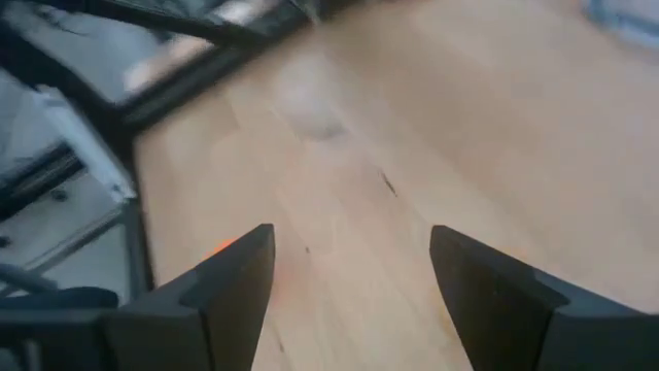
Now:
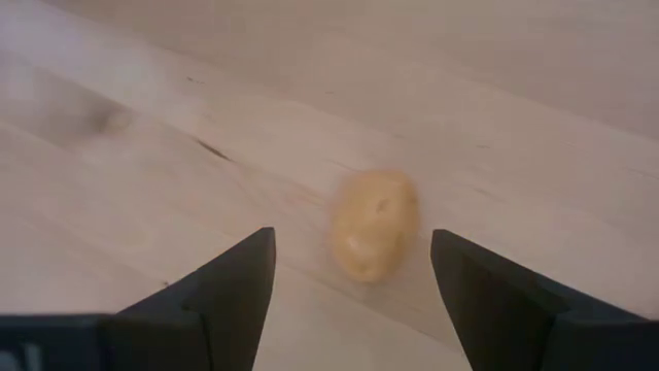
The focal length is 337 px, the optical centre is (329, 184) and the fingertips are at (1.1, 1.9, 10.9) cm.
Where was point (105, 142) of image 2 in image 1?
[324, 147]
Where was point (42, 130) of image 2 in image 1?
[298, 129]
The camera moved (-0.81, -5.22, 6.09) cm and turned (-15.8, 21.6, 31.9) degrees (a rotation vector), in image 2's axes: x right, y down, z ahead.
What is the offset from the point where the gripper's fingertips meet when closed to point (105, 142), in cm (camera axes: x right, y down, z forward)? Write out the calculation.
Match in image 1: (324, 147)
Lens distortion: small
Corrected for the turn = (324, 147) rotated by (15.8, -21.6, -31.9) degrees = (139, 92)
Parallax in y = 92 - 142 = -50 px
Pixels from centre = 92 - 184 = -92 px
Depth = (focal length * move down - pixels from centre * move ahead) / parallax = (337 * (-5.22) - (-92) * 6.09) / (-50) = (-1759.14 - (-560.28)) / (-50) = -1198.86 / (-50) = 24.0 cm
Right of the camera ~ -16.2 cm
Down from the camera ~ -3.0 cm
Offset = (right, down, depth) - fingertips = (-16.2, -3.0, 24.0) - (1.1, 1.9, 10.9) = (-17.3, -4.9, 13.1) cm
Between the fingers? no
